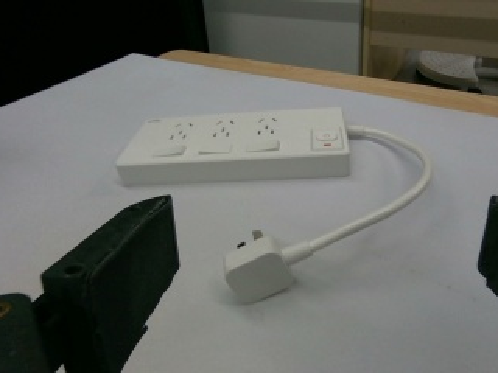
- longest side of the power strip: 0.212 m.
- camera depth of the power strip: 0.307 m.
